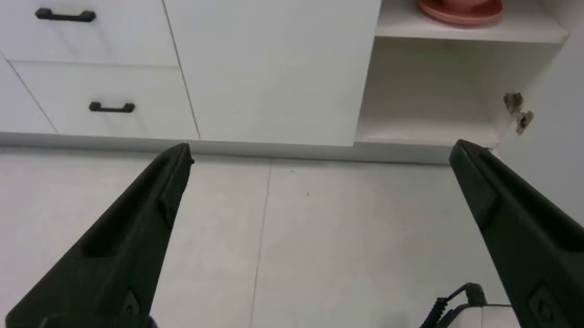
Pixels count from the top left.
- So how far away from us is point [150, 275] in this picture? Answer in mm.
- 96 millimetres
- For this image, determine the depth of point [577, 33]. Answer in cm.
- 61.5 centimetres
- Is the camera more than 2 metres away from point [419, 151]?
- No
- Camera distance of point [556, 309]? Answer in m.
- 0.076 metres
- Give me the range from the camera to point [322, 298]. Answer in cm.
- 68.7 centimetres
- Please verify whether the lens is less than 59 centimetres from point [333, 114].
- No
